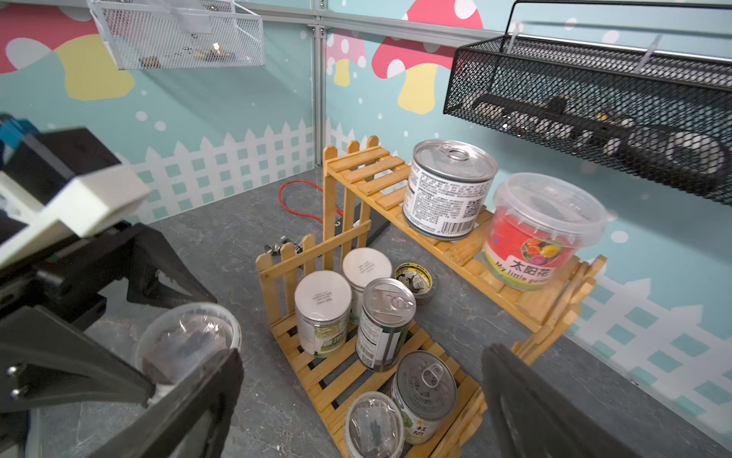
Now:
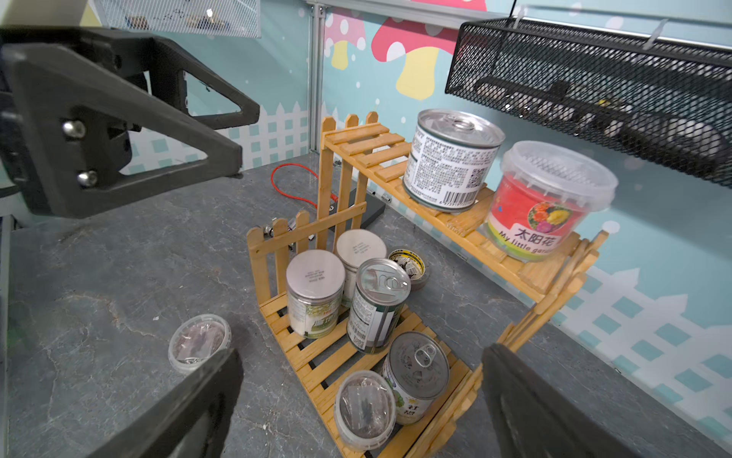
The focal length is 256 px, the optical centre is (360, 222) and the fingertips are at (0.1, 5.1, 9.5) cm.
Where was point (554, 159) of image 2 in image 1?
[546, 191]
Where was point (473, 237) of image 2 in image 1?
[471, 266]
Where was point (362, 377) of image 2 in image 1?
[370, 398]
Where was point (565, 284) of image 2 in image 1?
[561, 315]
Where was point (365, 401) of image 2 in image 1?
[374, 423]
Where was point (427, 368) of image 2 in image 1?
[434, 388]
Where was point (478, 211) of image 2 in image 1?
[476, 238]
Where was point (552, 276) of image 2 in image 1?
[549, 305]
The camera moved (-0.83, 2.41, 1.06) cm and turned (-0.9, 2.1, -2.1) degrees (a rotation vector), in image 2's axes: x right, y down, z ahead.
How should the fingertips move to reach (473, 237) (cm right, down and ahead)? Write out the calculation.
Match in image 1: (471, 266)
Lens distortion: small, but non-square pixels can throw off triangulation
Estimated depth ≈ 22.2 cm
Right of the camera = (x - centre x) * depth / focal length = (473 - 360) * 22.2 / 256 = 9.8 cm
Down from the camera = (y - centre y) * depth / focal length = (237 - 222) * 22.2 / 256 = 1.3 cm
Offset = (right, down, depth) - fingertips = (9.8, 1.3, 22.2) - (0.1, 5.1, 9.5) = (9.7, -3.8, 12.7) cm
Between the fingers? no
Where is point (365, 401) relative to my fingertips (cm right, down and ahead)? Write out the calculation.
Match in image 1: (374, 423)
Lens distortion: small, but non-square pixels can throw off triangulation
Estimated depth ≈ 29.4 cm
Right of the camera ≈ 0.6 cm
Down from the camera ≈ 19.3 cm
Offset = (right, down, depth) - fingertips = (0.6, 19.3, 29.4) - (0.1, 5.1, 9.5) = (0.5, 14.2, 19.9) cm
Between the fingers? no
